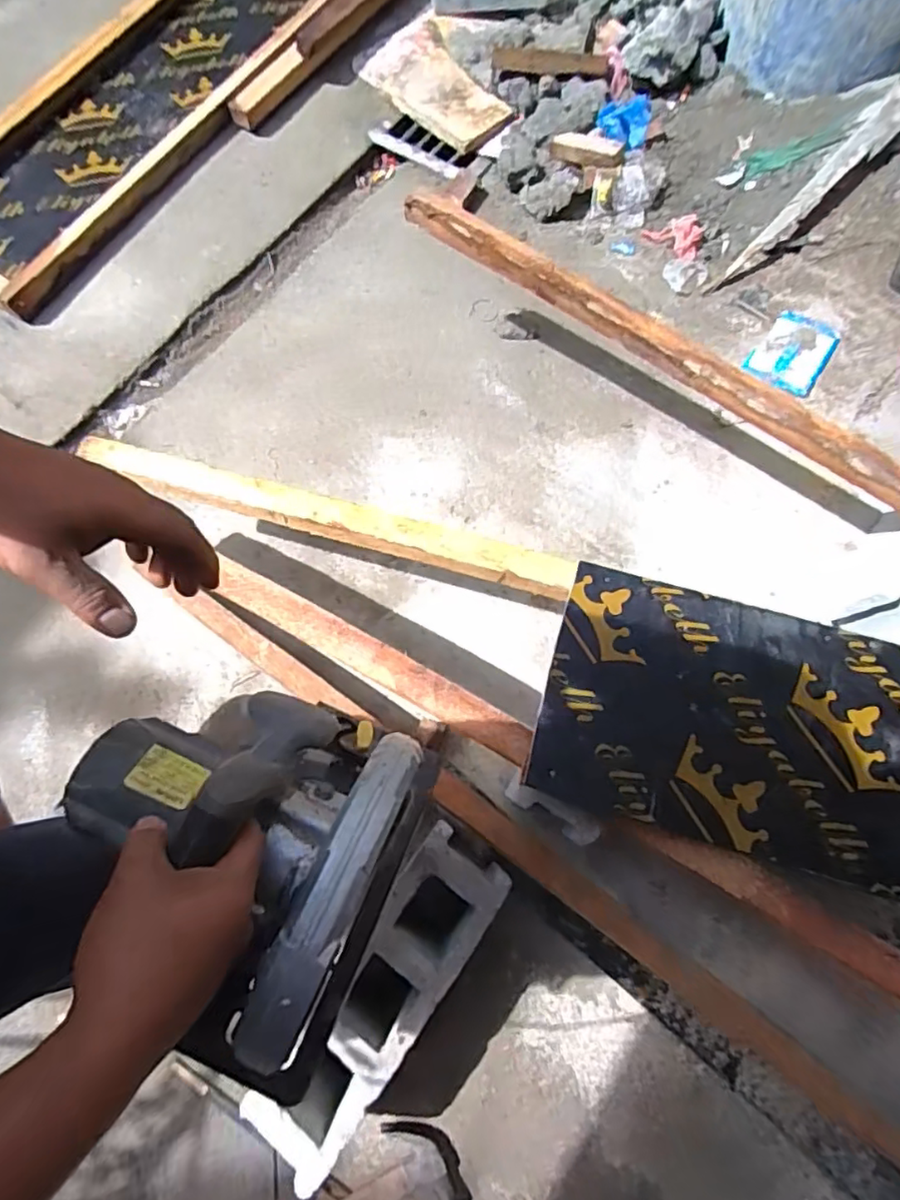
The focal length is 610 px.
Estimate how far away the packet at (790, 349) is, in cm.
119.0
